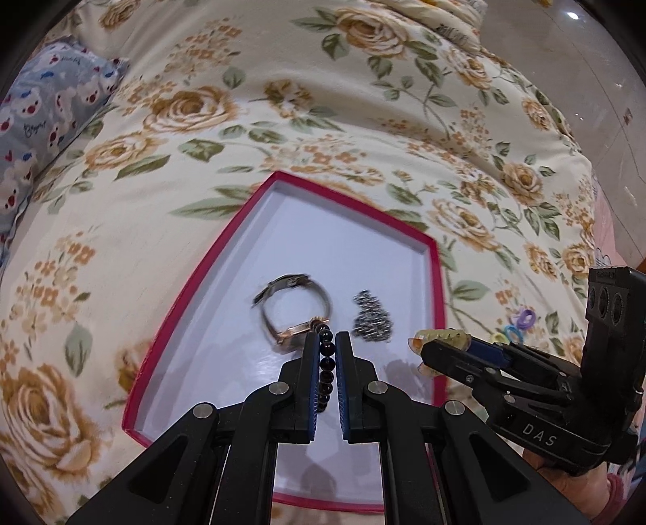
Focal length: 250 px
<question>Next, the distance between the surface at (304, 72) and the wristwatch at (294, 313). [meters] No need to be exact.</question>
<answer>0.45 meters.</answer>
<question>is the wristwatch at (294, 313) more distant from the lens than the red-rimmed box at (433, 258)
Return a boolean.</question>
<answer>False</answer>
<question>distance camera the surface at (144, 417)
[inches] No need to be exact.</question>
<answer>5 inches.</answer>
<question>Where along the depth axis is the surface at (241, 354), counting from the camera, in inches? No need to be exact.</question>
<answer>7 inches.</answer>
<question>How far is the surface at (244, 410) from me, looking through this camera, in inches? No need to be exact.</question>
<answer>3 inches.</answer>
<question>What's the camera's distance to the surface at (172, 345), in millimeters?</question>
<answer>150 millimeters.</answer>
